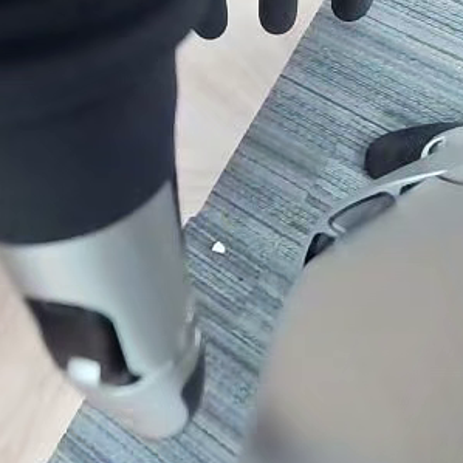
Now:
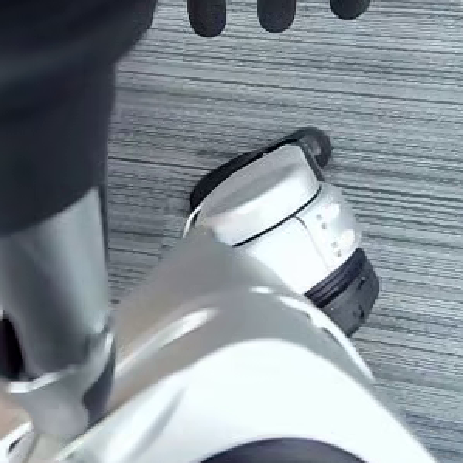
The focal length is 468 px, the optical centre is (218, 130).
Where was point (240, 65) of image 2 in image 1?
out of view
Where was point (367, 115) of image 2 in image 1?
out of view
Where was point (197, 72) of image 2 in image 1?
[416, 30]
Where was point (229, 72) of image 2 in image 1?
[452, 42]
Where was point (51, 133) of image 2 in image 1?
on the gripper
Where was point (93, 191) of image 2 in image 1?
on the gripper
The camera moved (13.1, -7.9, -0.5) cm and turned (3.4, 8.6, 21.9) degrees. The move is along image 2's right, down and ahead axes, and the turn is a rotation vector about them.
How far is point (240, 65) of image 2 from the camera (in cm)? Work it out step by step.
Match in image 1: out of view, so can't triangulate
Estimated depth ≈ 62.3 cm
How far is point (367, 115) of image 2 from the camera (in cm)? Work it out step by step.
Match in image 1: out of view, so can't triangulate
Estimated depth ≈ 59.5 cm
